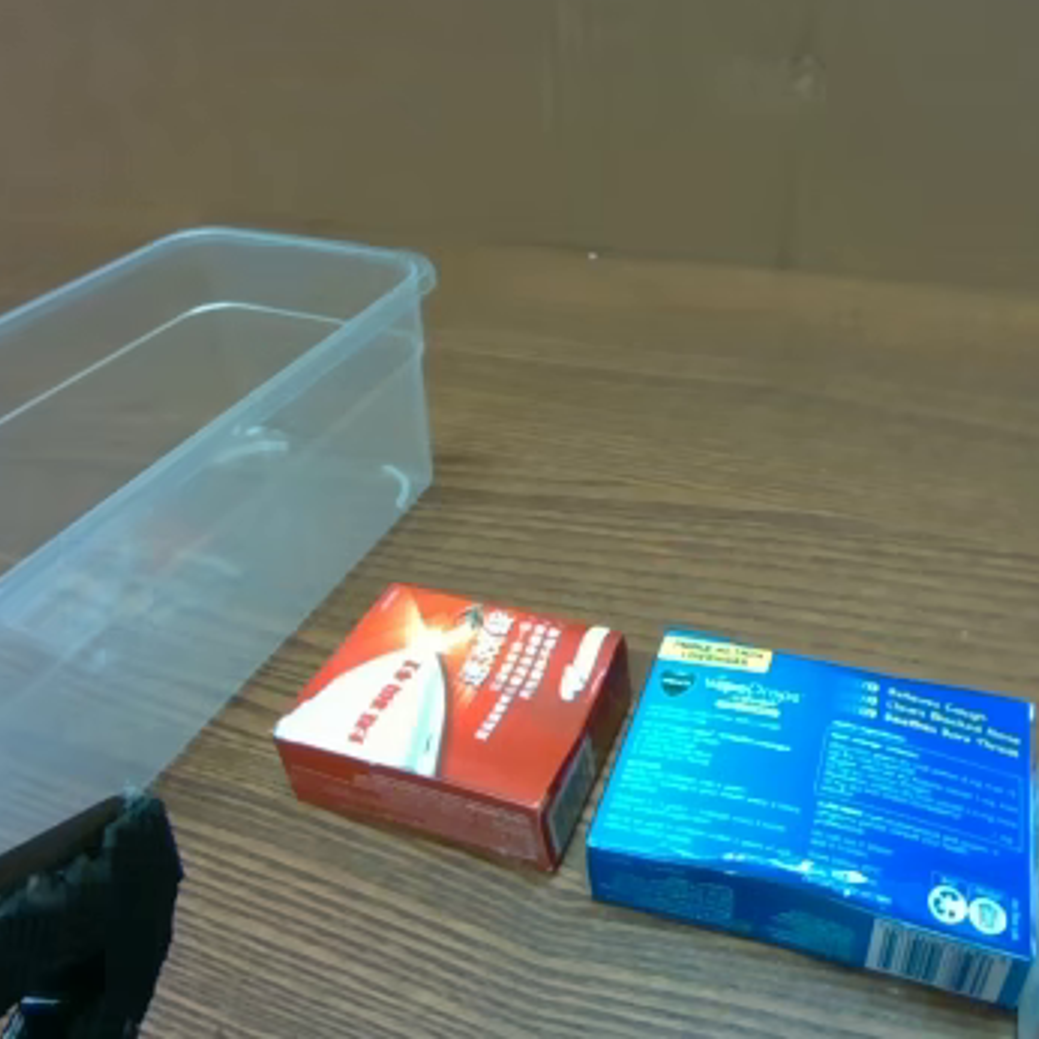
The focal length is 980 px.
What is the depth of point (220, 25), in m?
0.646
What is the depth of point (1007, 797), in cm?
26.0
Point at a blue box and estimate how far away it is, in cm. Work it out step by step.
Pixel: (818, 818)
Edge pixels: (624, 750), (1030, 858)
Span in pixels = sqrt((1030 - 624)**2 + (858 - 750)**2) = 420 px
Actual span ~ 10.9 cm
Distance = focal length * actual span / span in pixels = 980 * 10.9 / 420 = 25.4 cm
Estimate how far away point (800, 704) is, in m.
0.284
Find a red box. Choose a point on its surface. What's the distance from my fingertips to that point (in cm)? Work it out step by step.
Where the fingertips would meet: pixel (622, 852), depth ~ 9.5 cm
Red box: pixel (442, 737), depth ~ 27.9 cm
Ahead = object depth - fingertip depth = 27.9 - 9.5 = 18.4 cm
Right of the fingertips ~ -5.2 cm
Down from the fingertips ~ 3.5 cm
Distance = sqrt(ahead**2 + right**2 + down**2) = sqrt(18.4**2 + (-5.2)**2 + 3.5**2) = 19.4 cm
